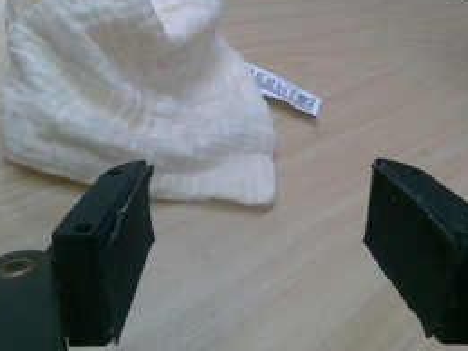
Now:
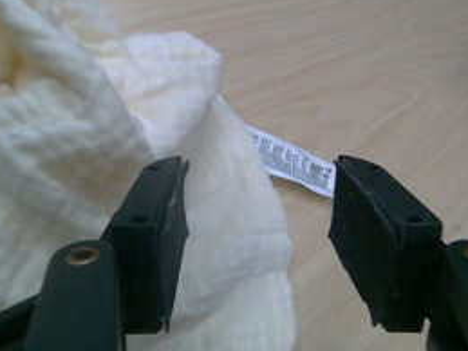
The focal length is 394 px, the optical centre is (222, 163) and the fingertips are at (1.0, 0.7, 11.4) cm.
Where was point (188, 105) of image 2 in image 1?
[196, 17]
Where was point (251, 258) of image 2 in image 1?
[241, 135]
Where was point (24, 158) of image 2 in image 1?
[76, 23]
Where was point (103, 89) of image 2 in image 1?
out of view
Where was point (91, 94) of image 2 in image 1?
out of view
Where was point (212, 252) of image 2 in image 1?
[210, 124]
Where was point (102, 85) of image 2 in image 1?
out of view
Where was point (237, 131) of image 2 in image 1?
[236, 60]
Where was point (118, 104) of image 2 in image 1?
out of view
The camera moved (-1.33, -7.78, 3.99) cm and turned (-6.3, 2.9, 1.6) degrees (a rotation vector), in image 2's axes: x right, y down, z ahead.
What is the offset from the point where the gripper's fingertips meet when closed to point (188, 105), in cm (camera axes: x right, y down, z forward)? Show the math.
Match in image 1: (196, 17)
Lens distortion: small
Corrected for the turn = (196, 17) rotated by (6.3, -2.9, -1.6) degrees = (169, -34)
Parallax in y = -34 − 105 = -139 px
Pixels from centre = -34 − 163 = -197 px
Depth = (focal length × move down − pixels from centre × move ahead) / parallax = (394 × (-7.78) − (-197) × 3.99) / (-139) = (-3065.32 − (-786.03)) / (-139) = -2279.29 / (-139) = 16.4 cm
Right of the camera = (x − centre x) × depth / focal length = (188 − 222) × 16.4 / 394 = -1.4 cm
Down from the camera = (y − centre y) × depth / focal length = (105 − 163) × 16.4 / 394 = -2.4 cm
From the fingertips = (right, down, depth) − fingertips = (-1.4, -2.4, 16.4) − (1.0, 0.7, 11.4) = (-2.4, -3.1, 5.0) cm
Between the fingers? no
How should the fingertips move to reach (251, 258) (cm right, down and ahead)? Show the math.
Match in image 1: (241, 135)
Lens distortion: small
Corrected for the turn = (241, 135) rotated by (6.3, -2.9, -1.6) degrees = (220, 91)
Parallax in y = 91 − 258 = -167 px
Pixels from centre = 91 − 163 = -72 px
Depth = (focal length × move down − pixels from centre × move ahead) / parallax = (394 × (-7.78) − (-72) × 3.99) / (-167) = (-3065.32 − (-287.28)) / (-167) = -2778.04 / (-167) = 16.6 cm
Right of the camera = (x − centre x) × depth / focal length = (251 − 222) × 16.6 / 394 = 1.2 cm
Down from the camera = (y − centre y) × depth / focal length = (258 − 163) × 16.6 / 394 = 4.0 cm
From the fingertips = (right, down, depth) − fingertips = (1.2, 4.0, 16.6) − (1.0, 0.7, 11.4) = (0.2, 3.3, 5.2) cm
Between the fingers? no
